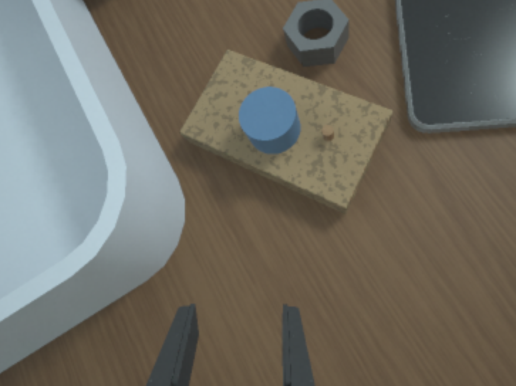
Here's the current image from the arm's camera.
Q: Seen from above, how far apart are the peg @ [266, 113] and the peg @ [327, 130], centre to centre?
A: 1 in
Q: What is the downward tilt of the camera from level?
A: 71°
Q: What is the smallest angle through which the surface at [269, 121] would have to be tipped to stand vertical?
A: 90°
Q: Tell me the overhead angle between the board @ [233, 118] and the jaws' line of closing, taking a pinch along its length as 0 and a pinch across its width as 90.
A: 27°
